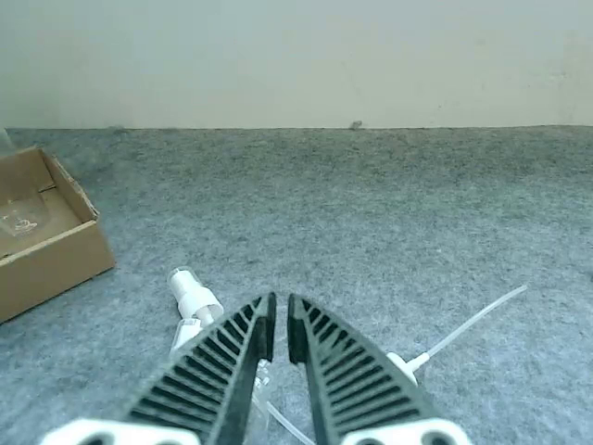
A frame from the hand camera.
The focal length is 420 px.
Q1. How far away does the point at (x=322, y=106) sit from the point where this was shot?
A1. ~43.8 centimeters

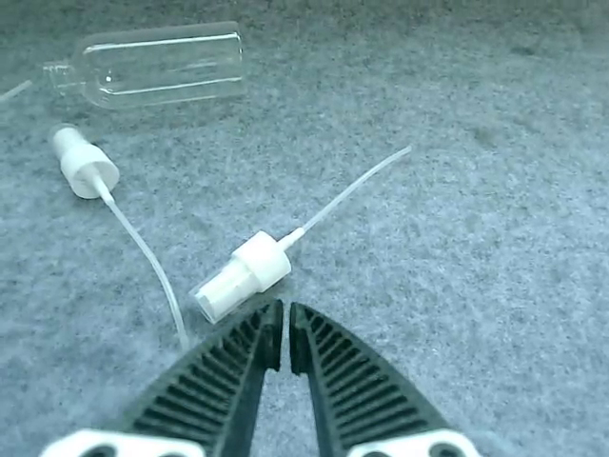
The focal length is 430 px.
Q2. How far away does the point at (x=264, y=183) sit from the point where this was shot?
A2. ~23.1 centimeters

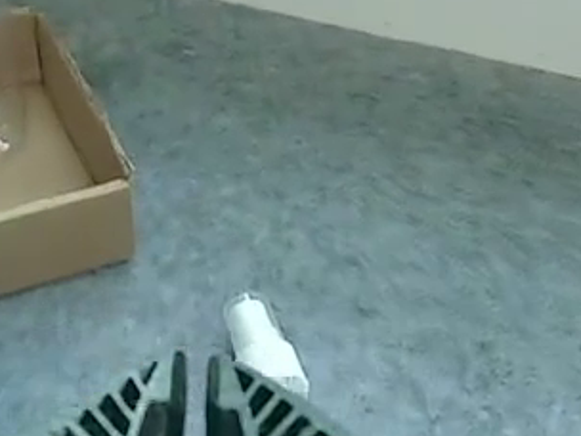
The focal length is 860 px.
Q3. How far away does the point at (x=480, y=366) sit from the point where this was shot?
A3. ~32.2 centimeters

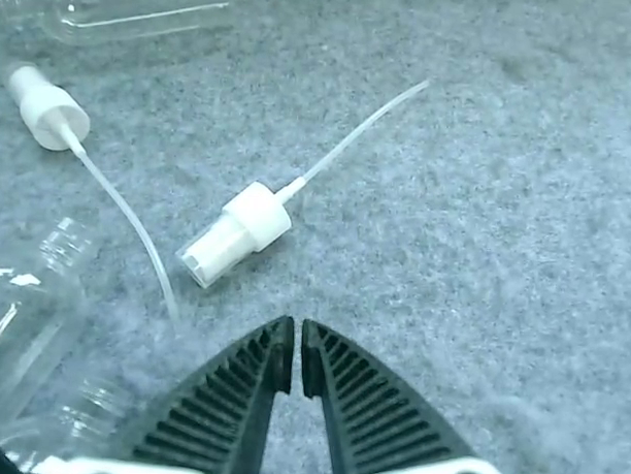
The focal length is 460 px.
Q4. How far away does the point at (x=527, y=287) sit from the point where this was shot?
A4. ~17.8 centimeters

